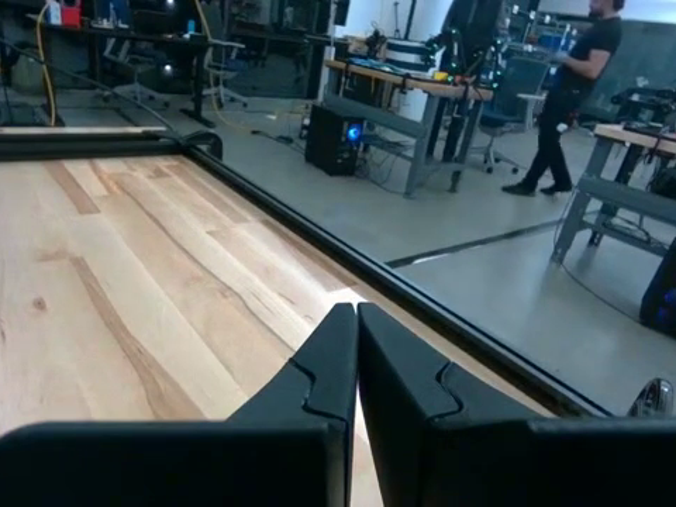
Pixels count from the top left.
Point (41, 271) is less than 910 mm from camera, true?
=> Yep.
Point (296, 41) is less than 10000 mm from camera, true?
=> Yep.
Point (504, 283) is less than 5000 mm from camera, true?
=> Yep.
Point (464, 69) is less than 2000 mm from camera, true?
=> Nope.
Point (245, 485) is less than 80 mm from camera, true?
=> Yep.
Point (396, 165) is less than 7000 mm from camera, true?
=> Yep.
